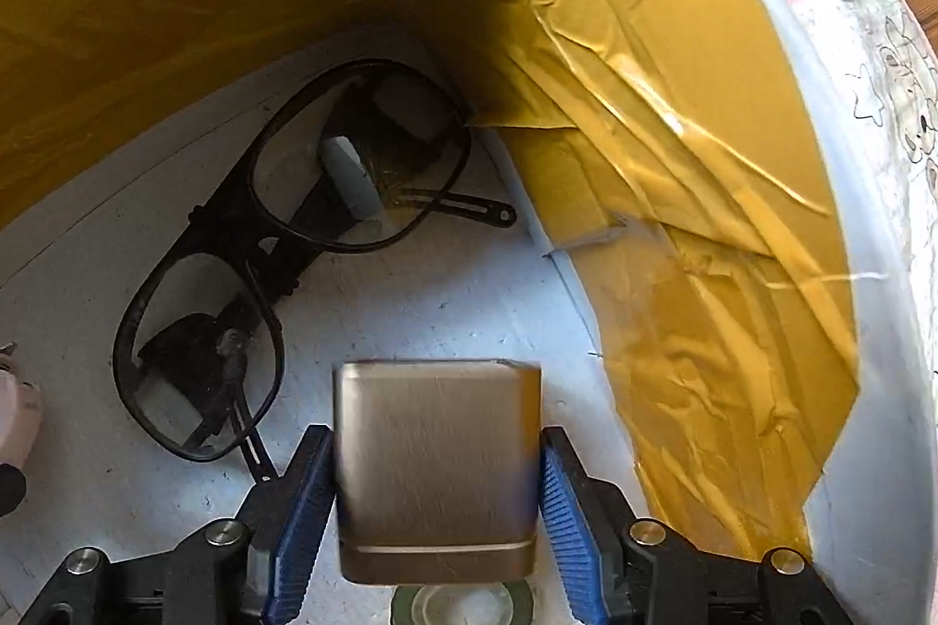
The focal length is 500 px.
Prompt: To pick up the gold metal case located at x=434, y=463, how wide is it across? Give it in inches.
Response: Something like 1.8 in.

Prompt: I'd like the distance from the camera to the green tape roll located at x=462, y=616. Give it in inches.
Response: Close to 5.7 in.

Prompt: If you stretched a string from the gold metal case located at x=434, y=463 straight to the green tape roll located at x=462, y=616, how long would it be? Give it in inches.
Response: It comes to 3.2 in.

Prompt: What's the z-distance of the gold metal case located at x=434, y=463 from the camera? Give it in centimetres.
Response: 10.5 cm or so.

